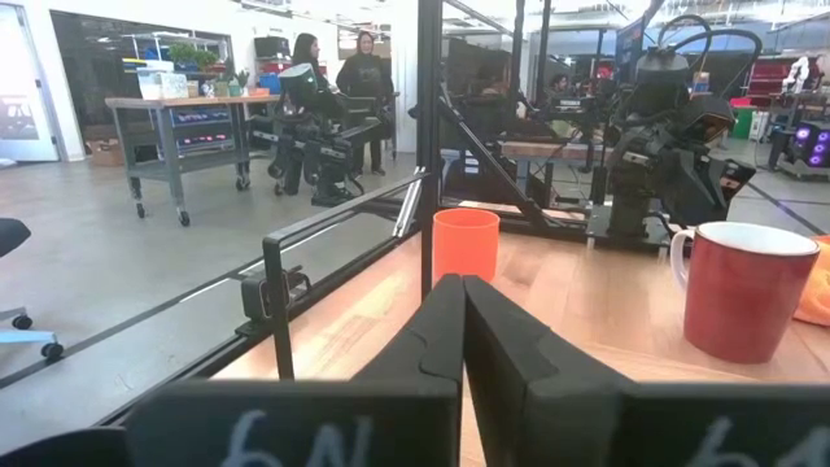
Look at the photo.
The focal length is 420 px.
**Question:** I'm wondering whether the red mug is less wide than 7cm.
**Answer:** no

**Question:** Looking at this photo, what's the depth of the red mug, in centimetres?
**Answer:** The red mug sits about 37.6cm away.

